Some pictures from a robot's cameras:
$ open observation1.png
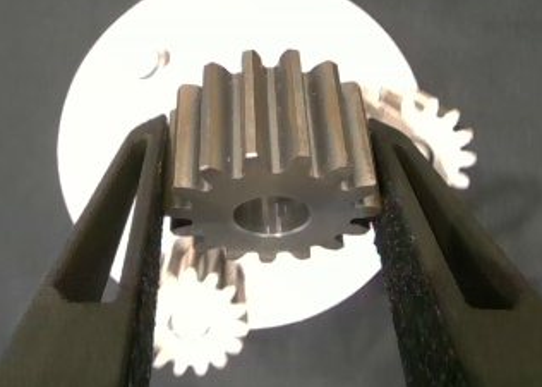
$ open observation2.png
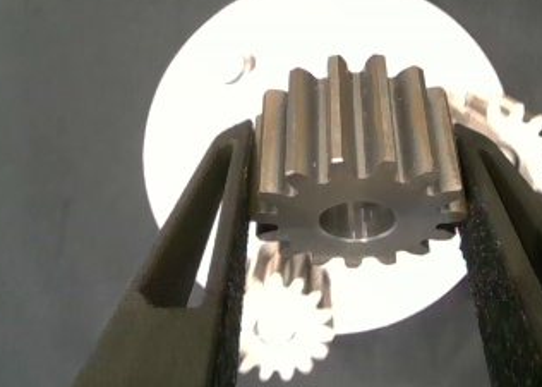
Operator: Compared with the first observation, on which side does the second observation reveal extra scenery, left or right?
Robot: Left
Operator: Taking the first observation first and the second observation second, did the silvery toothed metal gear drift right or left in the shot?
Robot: Right
